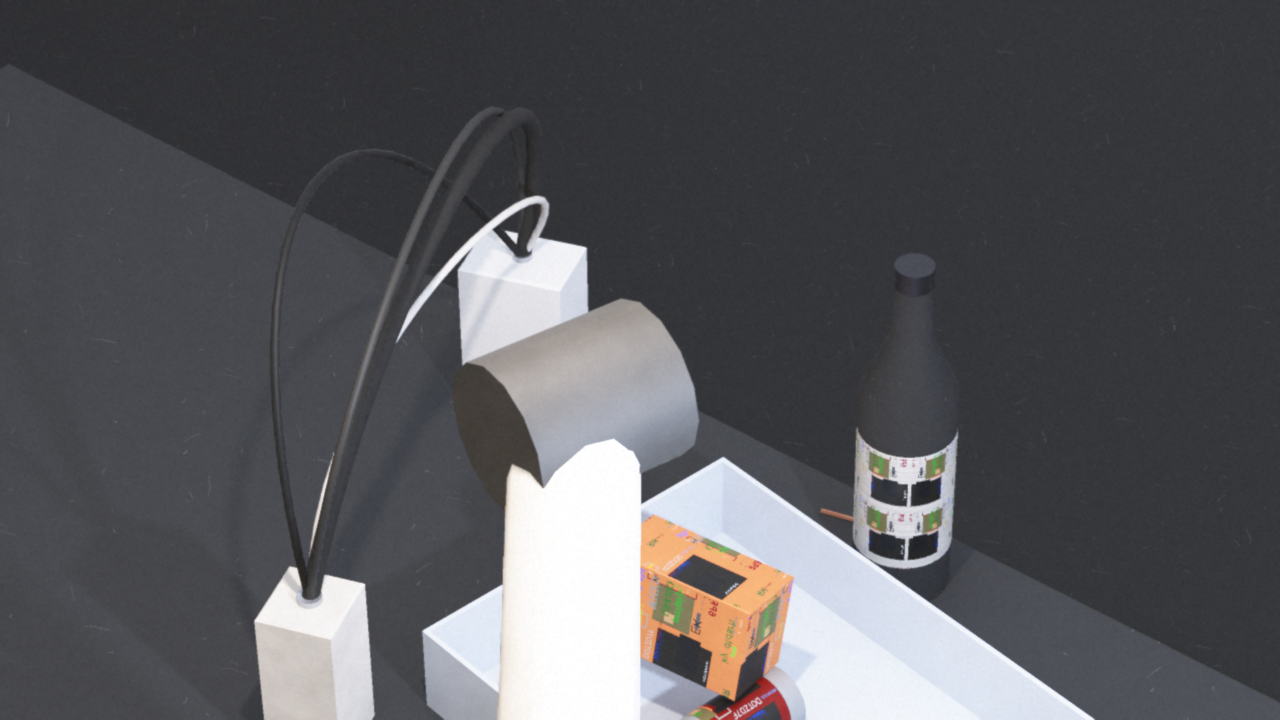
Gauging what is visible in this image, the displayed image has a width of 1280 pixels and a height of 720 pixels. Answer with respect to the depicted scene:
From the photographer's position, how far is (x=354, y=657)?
2627mm

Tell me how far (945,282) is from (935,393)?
1660mm

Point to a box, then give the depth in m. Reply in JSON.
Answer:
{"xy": [708, 609], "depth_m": 2.598}

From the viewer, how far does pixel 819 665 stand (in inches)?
107.64

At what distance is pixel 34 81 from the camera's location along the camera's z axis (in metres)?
3.372

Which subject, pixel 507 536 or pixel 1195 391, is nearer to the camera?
pixel 507 536

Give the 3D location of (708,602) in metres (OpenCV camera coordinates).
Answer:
(0.049, 0.174, 2.595)

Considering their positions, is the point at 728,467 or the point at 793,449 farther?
the point at 793,449

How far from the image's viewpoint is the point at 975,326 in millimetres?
4255

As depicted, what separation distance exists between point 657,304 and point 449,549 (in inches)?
57.97

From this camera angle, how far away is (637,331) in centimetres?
197.6

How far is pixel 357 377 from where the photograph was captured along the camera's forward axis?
2.485 m

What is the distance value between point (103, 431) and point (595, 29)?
1.904m

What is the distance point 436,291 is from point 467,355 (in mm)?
170

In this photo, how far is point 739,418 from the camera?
412.3 cm

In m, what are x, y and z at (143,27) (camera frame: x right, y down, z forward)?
(-0.657, -0.440, 4.777)

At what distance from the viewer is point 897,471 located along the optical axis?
2706 millimetres

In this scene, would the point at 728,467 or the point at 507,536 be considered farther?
the point at 728,467
